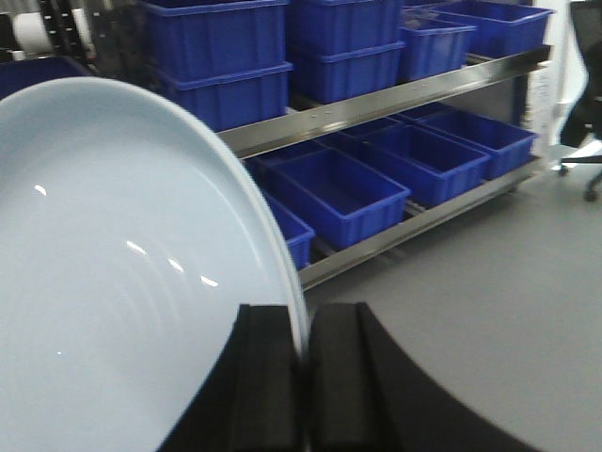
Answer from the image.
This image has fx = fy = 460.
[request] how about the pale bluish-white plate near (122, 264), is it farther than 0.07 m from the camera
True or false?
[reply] true
